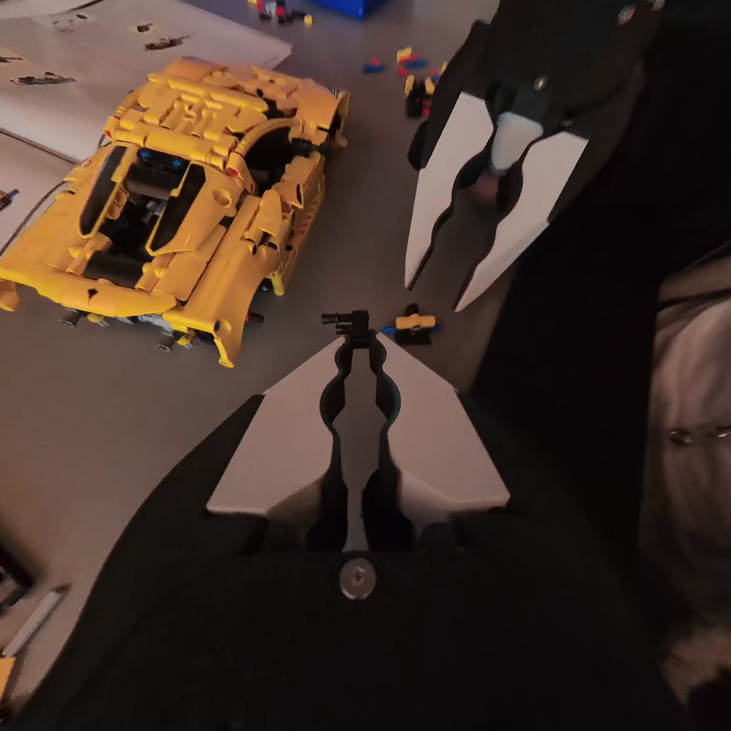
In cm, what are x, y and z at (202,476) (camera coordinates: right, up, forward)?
(-3.7, -2.5, 7.0)

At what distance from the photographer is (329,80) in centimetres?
31.1

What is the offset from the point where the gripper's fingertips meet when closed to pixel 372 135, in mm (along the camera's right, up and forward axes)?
(6, 199, 132)

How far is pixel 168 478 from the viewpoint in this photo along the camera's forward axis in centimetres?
7.1

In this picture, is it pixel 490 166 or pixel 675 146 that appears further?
pixel 675 146

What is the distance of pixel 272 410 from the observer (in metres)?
0.09

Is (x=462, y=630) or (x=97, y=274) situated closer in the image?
(x=462, y=630)

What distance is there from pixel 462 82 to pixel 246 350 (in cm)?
18.7

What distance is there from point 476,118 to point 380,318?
118 mm

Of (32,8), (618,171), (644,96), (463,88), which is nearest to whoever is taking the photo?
(463,88)

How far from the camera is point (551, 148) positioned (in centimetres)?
15.7

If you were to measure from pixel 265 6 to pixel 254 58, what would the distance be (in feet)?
0.35

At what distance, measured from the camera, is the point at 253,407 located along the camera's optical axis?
0.295 ft

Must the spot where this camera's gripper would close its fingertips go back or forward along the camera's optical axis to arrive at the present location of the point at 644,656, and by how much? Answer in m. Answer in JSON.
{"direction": "back", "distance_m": 0.107}

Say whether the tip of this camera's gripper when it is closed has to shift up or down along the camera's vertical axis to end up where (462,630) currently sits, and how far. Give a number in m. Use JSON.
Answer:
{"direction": "down", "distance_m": 0.053}

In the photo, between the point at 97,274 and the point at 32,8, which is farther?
the point at 32,8

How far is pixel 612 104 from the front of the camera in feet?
0.49

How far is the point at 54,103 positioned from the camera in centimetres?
21.7

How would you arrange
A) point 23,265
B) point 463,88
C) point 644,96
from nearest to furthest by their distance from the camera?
point 23,265, point 463,88, point 644,96

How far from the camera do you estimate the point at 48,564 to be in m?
0.14

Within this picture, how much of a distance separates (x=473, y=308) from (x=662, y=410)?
131mm

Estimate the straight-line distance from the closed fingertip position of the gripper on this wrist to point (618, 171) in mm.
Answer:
292

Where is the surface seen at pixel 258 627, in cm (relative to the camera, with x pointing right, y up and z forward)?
(-1.6, -3.8, 4.4)

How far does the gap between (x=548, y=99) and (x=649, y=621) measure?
25.6 centimetres

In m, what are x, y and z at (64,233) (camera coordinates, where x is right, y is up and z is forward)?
(-0.142, 0.062, 0.145)

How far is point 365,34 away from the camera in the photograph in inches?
14.07

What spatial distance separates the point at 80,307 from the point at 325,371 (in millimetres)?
115
